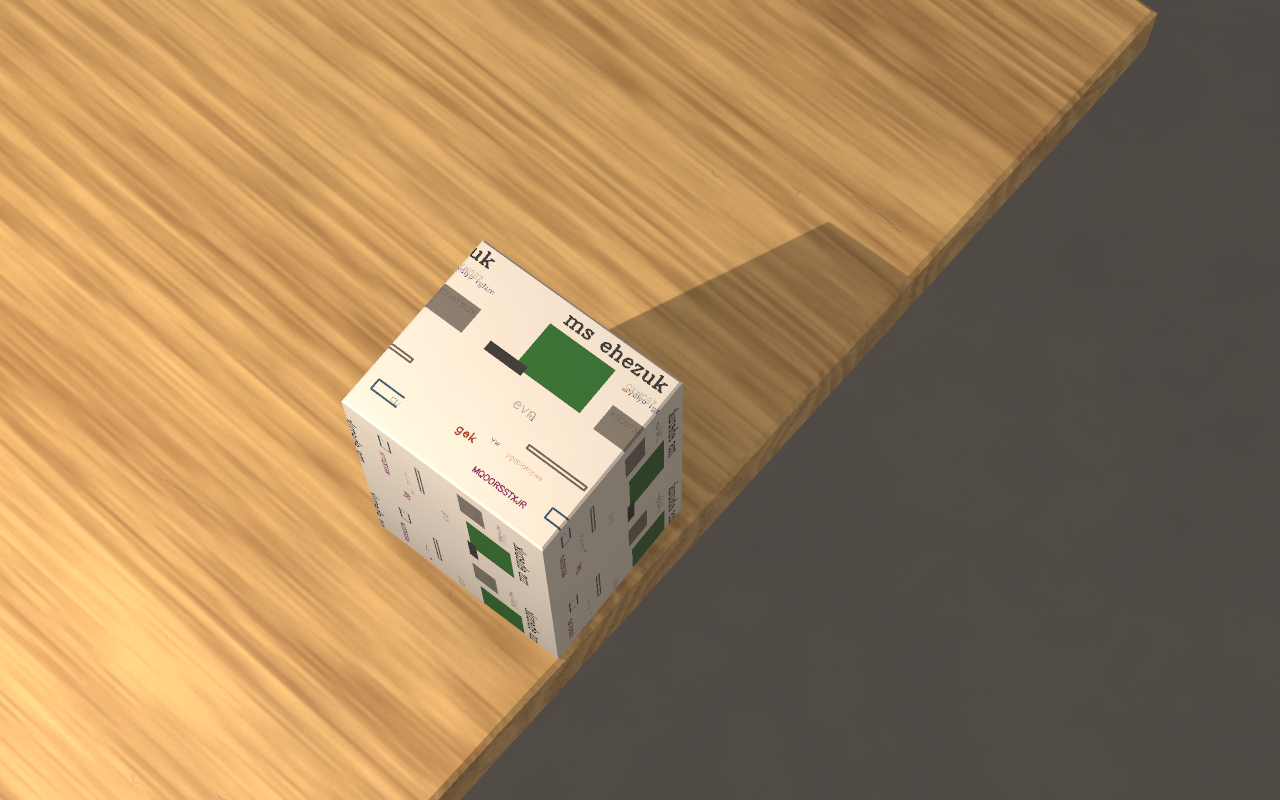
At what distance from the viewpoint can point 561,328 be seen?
786mm

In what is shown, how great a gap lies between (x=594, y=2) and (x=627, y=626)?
2.422 feet

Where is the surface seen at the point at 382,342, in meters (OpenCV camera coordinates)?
(-0.090, -0.020, 0.911)

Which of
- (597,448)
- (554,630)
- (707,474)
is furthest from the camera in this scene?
(707,474)

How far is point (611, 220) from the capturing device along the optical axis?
92.7 cm

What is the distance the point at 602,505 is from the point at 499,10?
0.246 m

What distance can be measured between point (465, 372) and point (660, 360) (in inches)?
5.49

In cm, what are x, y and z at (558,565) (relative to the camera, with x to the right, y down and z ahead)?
(-2.5, 5.0, 78.8)

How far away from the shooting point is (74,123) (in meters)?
0.944

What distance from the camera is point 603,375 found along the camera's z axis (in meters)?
0.781

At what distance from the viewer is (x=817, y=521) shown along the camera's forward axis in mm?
1663

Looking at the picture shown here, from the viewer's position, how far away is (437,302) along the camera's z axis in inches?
31.10

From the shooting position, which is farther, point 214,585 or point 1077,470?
point 1077,470

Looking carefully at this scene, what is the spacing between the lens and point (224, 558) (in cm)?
88.3

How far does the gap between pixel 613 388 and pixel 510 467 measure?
0.128 feet

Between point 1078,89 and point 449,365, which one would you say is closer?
point 449,365

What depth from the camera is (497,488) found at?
768 millimetres
